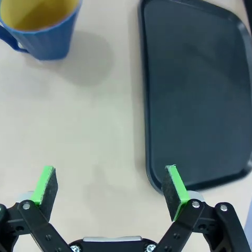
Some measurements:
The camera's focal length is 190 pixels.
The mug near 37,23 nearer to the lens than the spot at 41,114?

Yes.

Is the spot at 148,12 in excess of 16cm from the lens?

Yes.

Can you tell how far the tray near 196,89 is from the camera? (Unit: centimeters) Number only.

29.8

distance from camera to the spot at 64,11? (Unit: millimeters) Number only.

182

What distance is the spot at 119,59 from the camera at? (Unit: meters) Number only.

0.265

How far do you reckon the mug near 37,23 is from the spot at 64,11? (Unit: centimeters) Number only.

4.7

